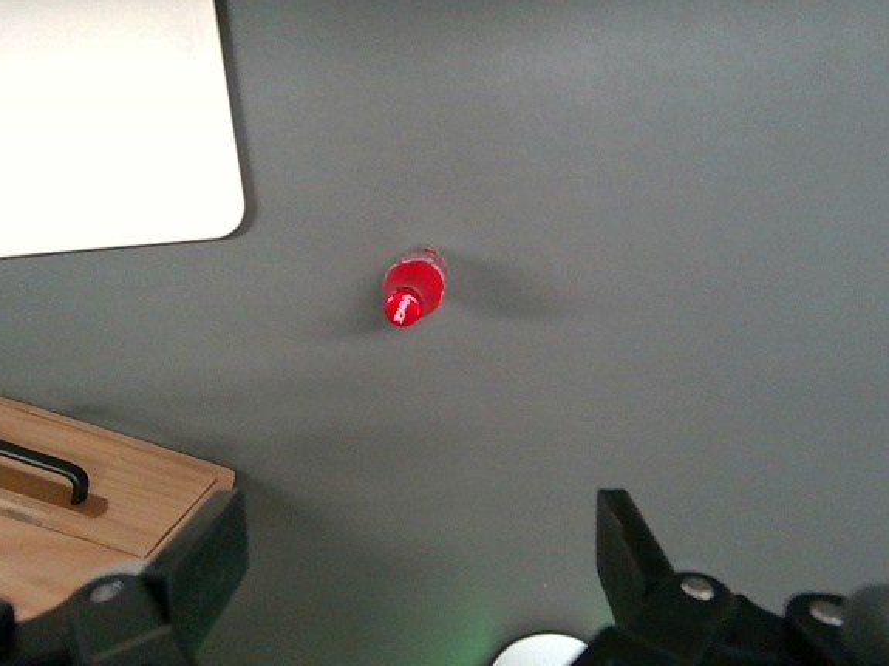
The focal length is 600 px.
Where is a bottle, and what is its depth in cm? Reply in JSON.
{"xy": [416, 278], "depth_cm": 50.1}
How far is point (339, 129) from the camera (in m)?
0.573
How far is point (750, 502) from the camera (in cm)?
64.2
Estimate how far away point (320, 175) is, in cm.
58.2
